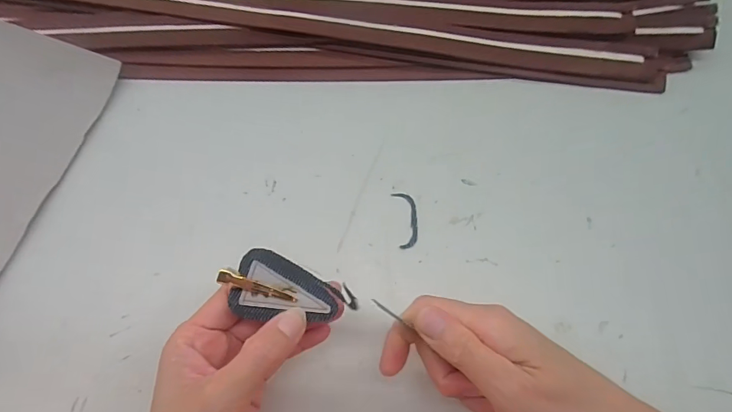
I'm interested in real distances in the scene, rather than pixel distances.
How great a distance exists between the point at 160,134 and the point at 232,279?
0.183 m

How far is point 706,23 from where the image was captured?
357 mm

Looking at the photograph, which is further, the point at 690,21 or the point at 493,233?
the point at 690,21

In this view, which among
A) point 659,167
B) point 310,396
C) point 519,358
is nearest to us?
point 519,358

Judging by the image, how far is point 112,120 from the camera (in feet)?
1.126

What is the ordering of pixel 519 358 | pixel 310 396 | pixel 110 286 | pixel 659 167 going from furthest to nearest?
1. pixel 659 167
2. pixel 110 286
3. pixel 310 396
4. pixel 519 358

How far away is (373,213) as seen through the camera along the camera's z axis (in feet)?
1.055

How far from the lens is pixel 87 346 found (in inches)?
11.29

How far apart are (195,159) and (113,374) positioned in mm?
167

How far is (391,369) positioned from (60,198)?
27.8cm

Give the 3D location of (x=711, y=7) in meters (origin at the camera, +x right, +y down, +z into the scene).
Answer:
(0.296, -0.169, 0.361)

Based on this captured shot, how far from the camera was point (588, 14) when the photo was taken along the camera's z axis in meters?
0.364

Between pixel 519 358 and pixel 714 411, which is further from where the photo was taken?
pixel 714 411

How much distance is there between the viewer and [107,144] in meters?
0.337

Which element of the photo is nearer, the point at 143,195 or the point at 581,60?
the point at 143,195

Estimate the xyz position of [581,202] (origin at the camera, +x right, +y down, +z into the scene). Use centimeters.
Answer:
(17.0, -0.3, 33.0)

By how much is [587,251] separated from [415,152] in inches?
5.88

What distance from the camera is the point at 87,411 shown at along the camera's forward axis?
274 mm

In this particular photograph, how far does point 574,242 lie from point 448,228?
0.094 m

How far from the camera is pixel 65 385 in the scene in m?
0.278

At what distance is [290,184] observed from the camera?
0.331 metres

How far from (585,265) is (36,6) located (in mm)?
515

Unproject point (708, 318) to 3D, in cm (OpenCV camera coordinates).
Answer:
(24.4, 8.0, 29.8)
